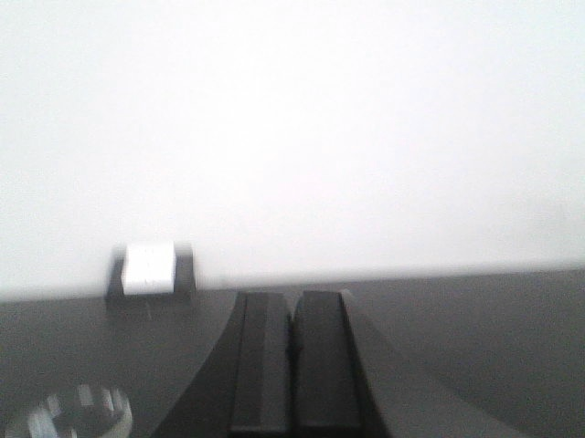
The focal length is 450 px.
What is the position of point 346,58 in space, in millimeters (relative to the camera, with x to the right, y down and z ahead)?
(106, -281, 872)

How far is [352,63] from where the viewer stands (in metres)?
0.875

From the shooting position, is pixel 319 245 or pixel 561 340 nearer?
pixel 561 340

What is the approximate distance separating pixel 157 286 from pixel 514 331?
1.928 ft

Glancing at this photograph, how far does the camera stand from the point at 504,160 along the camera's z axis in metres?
0.941

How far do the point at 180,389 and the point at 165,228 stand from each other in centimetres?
41.2

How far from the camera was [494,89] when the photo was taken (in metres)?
0.909

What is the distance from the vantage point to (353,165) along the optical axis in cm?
91.0

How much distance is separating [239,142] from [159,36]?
237mm

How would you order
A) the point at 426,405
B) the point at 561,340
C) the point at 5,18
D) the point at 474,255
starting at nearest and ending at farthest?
the point at 426,405, the point at 561,340, the point at 5,18, the point at 474,255

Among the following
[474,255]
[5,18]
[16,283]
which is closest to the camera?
[5,18]

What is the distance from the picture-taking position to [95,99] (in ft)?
2.717

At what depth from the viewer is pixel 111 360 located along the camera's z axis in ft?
1.951

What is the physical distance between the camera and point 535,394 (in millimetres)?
498

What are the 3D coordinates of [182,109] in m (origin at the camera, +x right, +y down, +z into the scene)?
(-0.206, -0.178, 0.851)

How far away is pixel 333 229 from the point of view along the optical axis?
0.927 m

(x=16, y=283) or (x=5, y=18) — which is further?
(x=16, y=283)

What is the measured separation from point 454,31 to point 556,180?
15.09 inches

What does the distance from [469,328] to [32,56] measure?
0.857 m

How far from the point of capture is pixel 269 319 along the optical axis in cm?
10.1

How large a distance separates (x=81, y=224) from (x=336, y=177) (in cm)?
49.9

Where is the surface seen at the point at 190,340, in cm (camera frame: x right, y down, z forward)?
(-14.5, 19.6, 65.1)
